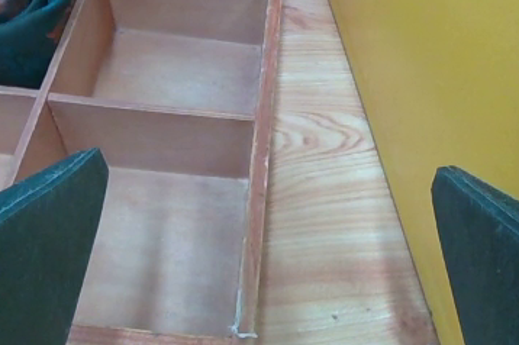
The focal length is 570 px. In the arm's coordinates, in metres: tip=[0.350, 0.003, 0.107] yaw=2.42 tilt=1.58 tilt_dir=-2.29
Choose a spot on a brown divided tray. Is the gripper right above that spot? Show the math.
Brown divided tray: pixel (161, 80)
Going straight down, the gripper lands at: (259, 252)
Gap right in the image ~ -0.052 m
Gap up in the image ~ 0.109 m
Image right, in the arm's axes = (cos(yaw), sin(yaw)) = (cos(2.42), sin(2.42)) = (-0.751, 0.661)
Image up, in the arm's axes = (-sin(yaw), cos(yaw)) = (-0.661, -0.751)
Move = gap right * image right + gap up * image up = -0.052 * (-0.751, 0.661) + 0.109 * (-0.661, -0.751) = (-0.033, -0.116) m
New position = tip + move = (0.350, 0.003) + (-0.033, -0.116) = (0.317, -0.113) m
Length of the move = sqrt((-0.033)**2 + (-0.116)**2) = 0.121 m
Lined up (within 0.02 m)? 0.121 >= 0.02, so no
